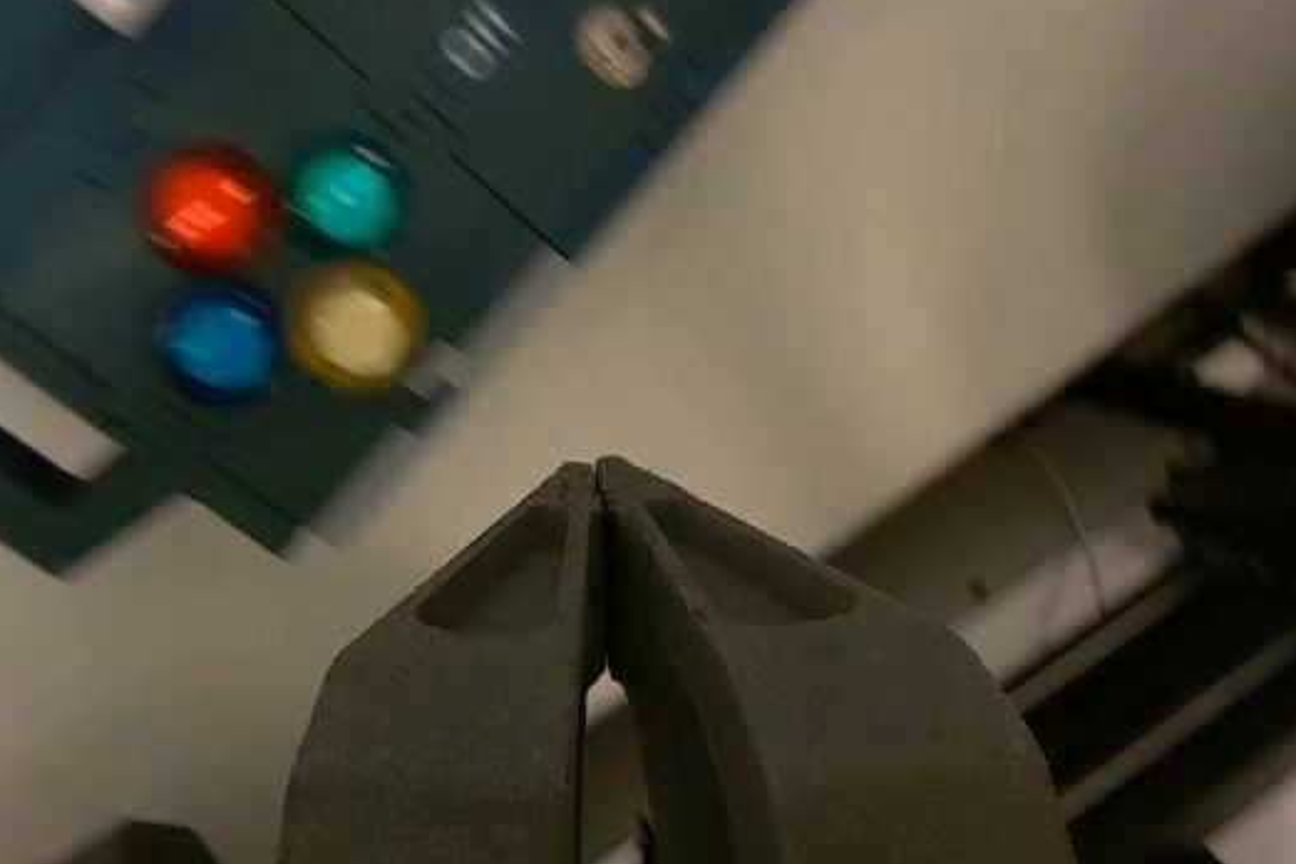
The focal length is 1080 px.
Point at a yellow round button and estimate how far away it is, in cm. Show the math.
Position in the image: (356, 319)
Endpoints: (299, 289), (411, 363)
Apparent span = sqrt((411 - 299)^2 + (363 - 289)^2) = 134 px
Real span ≈ 3.4 cm
Depth = focal length * real span / apparent span = 1080 * 3.4 / 134 = 27.4 cm
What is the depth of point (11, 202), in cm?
25.5
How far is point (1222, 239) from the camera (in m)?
0.449
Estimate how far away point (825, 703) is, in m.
0.076
